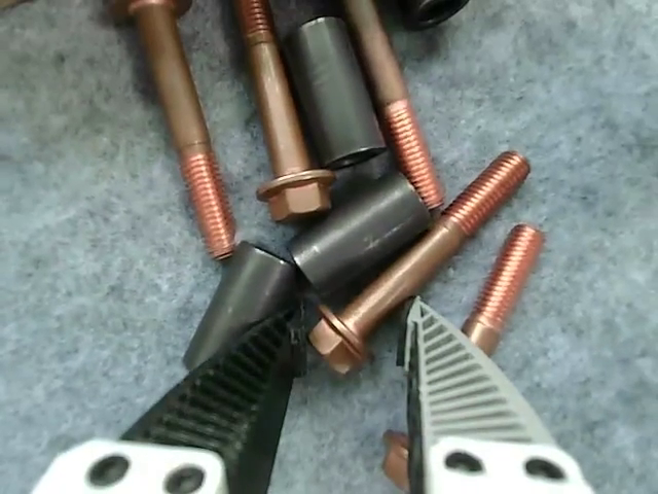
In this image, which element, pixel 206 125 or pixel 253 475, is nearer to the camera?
pixel 253 475

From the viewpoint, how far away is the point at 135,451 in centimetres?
7.3

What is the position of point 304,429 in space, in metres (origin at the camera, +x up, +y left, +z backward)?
(-0.047, 0.006, -0.120)

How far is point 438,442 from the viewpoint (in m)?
0.08

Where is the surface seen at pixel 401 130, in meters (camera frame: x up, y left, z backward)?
(0.029, -0.018, -0.114)

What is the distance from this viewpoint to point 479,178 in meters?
0.12

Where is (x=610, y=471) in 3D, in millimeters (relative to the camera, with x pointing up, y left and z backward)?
(-60, -75, -123)

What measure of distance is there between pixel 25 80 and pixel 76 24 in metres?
0.02

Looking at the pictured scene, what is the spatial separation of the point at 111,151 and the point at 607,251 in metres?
0.13

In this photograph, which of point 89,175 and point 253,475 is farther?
point 89,175

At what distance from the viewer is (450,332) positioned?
0.10 m

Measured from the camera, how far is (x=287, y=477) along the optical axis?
119mm

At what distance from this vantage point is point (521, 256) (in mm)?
116

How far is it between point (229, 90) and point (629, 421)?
0.14 metres

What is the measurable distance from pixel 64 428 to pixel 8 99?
85mm

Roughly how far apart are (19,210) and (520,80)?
134 mm

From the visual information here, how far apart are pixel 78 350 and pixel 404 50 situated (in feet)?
0.37

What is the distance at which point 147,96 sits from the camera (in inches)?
4.74

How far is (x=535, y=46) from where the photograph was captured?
4.89 inches

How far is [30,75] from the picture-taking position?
11.9 centimetres
